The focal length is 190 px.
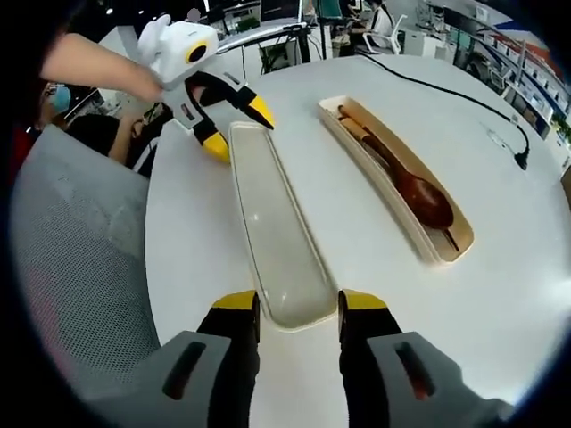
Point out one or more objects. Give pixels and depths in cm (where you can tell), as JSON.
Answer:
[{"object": "wooden spoon", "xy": [415, 189], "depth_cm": 14.3}, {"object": "case", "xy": [393, 169], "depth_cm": 16.9}, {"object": "grey mesh chair", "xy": [80, 267]}, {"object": "lid", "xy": [277, 223], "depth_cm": 16.1}]

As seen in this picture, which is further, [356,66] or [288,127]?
[356,66]

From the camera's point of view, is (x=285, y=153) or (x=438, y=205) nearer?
(x=438, y=205)

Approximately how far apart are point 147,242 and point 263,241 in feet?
0.55

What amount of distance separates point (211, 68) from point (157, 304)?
0.28 m

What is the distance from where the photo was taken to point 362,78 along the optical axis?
0.32 m

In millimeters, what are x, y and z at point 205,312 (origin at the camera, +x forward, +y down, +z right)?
(137, 92, -80)

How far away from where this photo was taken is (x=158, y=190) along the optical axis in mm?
230

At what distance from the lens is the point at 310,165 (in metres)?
0.20

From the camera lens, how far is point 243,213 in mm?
163

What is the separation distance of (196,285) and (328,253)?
126 mm

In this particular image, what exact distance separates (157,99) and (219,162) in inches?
4.99

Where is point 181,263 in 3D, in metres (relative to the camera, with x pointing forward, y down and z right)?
(0.164, 0.056, -0.118)

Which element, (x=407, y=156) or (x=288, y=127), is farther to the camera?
(x=288, y=127)

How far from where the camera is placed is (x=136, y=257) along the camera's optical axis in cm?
22.5

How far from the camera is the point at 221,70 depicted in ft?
0.57

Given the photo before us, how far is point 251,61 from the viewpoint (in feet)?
4.32

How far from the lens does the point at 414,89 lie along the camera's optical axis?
28.2 cm
